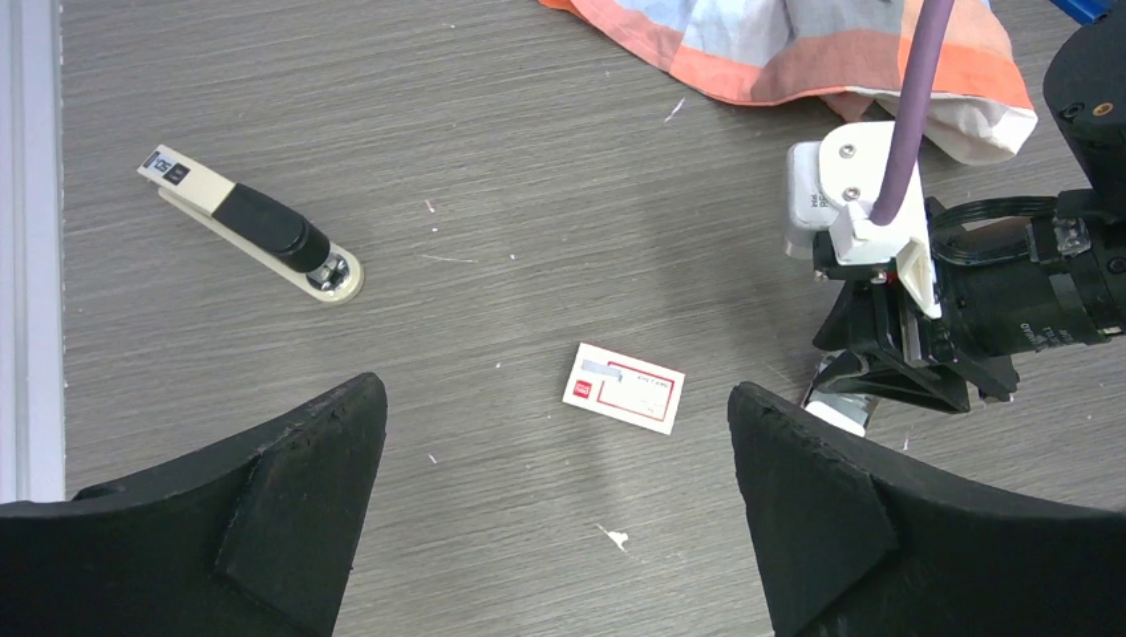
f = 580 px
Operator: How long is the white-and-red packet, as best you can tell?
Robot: 0.068 meters
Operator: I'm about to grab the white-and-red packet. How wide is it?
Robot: 0.038 meters
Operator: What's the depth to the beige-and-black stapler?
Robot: 0.310 meters
